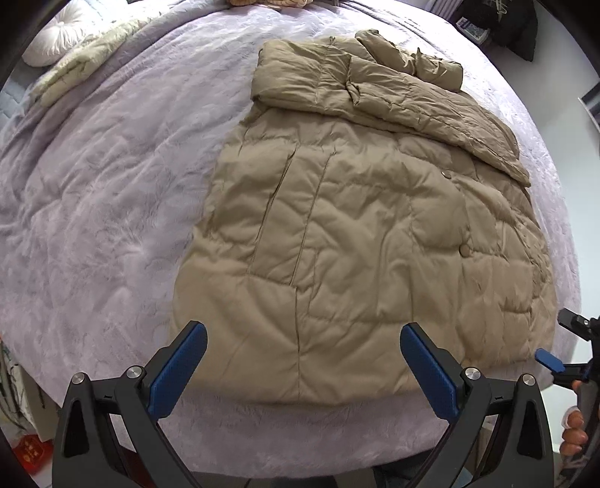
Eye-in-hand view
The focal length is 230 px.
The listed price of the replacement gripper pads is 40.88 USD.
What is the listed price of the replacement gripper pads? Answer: The listed price of the replacement gripper pads is 40.88 USD.
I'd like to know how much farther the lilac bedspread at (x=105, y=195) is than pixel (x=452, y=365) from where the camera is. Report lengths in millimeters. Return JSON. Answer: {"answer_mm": 159}
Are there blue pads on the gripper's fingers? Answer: Yes, there are.
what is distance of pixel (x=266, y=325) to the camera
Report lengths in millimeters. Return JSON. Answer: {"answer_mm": 179}
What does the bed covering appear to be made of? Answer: The bed covering appears to be made of a soft, plush fabric.
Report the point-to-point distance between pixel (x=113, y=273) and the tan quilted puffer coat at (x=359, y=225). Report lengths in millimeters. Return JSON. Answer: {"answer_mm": 277}
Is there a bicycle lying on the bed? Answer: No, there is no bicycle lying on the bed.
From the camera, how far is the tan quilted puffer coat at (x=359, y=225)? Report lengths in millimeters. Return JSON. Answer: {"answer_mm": 216}
